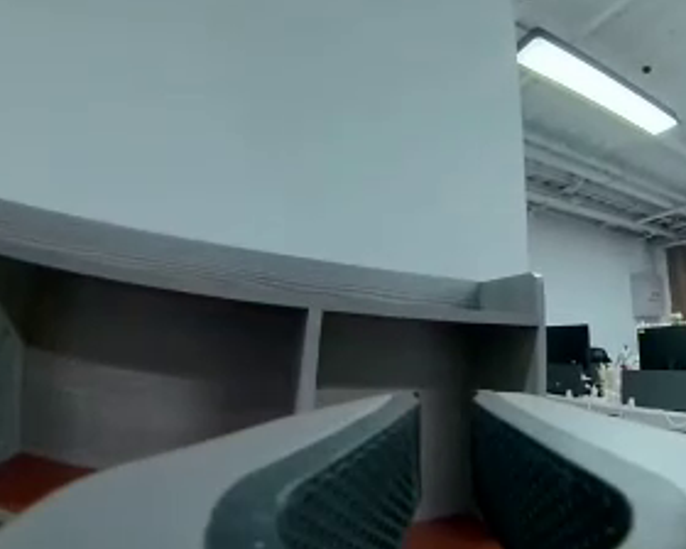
[request] How far from the camera would you say the spot at (535, 101) is, in m? A rough figure will do.
[reply] 2.1 m.
[request] Is it the case that the spot at (564, 216) lies farther from the camera than the spot at (584, 64)?
[reply] Yes.
[request] Guess how far the spot at (209, 278) is from the lens. In m, please. A rough figure will do.
[reply] 0.4 m.
